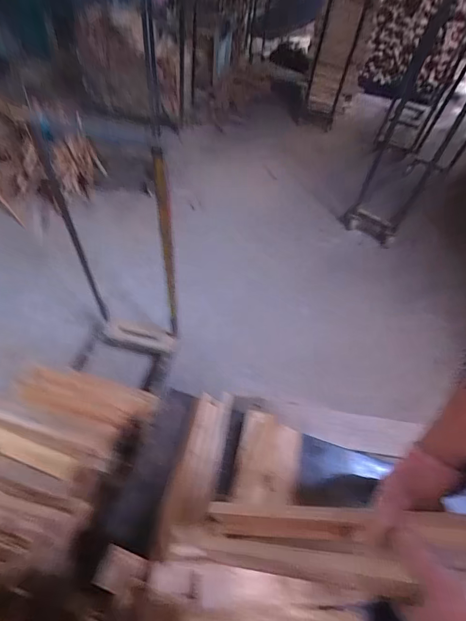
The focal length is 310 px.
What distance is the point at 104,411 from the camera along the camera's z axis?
1238 millimetres

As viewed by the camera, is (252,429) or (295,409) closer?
(252,429)

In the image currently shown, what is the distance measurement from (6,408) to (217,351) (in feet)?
3.863

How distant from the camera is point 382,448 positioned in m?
1.270

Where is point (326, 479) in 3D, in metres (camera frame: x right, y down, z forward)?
(0.271, 0.497, 0.904)

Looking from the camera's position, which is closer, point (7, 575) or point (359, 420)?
point (7, 575)

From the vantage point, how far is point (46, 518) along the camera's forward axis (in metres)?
0.790

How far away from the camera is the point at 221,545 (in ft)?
1.590

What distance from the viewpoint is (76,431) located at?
3.622ft

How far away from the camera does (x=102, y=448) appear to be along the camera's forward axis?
1.062m

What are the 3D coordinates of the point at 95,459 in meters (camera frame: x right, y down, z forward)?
(-0.463, 0.503, 1.014)

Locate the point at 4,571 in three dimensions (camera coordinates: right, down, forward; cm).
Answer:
(-44.2, 50.5, 57.1)

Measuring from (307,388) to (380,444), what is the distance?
1.010m

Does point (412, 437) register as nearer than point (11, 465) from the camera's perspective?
No

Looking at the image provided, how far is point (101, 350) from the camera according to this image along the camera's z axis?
5.981 ft

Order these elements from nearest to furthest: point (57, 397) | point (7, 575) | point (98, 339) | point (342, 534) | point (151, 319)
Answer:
point (342, 534) < point (7, 575) < point (57, 397) < point (98, 339) < point (151, 319)

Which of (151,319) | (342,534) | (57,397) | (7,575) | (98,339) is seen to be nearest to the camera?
(342,534)

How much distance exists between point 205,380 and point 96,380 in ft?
2.050

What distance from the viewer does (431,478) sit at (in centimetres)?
40.6

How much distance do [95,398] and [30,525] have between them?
0.559 metres

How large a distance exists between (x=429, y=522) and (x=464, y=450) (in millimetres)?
99

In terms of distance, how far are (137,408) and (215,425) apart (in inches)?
21.66

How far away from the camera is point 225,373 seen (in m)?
1.953
